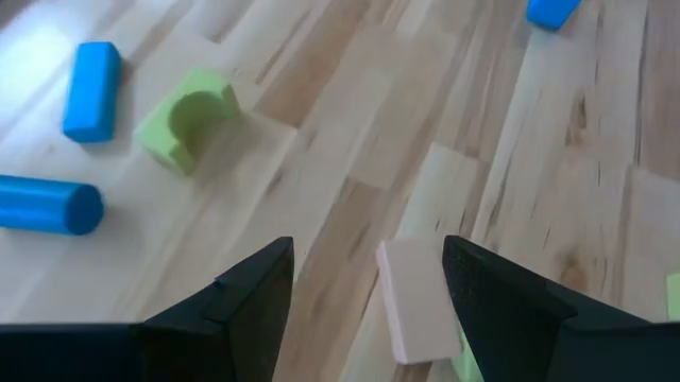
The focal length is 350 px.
What's the camera's distance to the light green arch block near (190, 117)? (Unit: cm) Roughly is fine. About 22cm.
Tell me the distance from the viewpoint to the blue bar near (90, 75). (Unit: cm) Roughly is fine. About 24cm.
Compute the depth of the blue cylinder near (48, 204) in camera coordinates. (Unit: cm) Roughly is fine. About 19cm.
Tell me how far it is between the light green arch block near (190, 117) and the tan wooden bar near (409, 300). (Unit: cm) Roughly is fine. About 18cm.
What's the distance from my viewpoint to the tan wooden bar near (409, 300)? (Unit: cm) Roughly is fine. About 17cm.
What's the camera's distance to the spot at (290, 221)? (Unit: cm) Roughly is fine. About 22cm.
How far from the camera would you say the spot at (447, 325) is? (Unit: cm) Roughly is fine. About 17cm.
Along the viewing direction, how far away is the spot at (377, 117)? (Unit: cm) Roughly is fine. About 25cm.
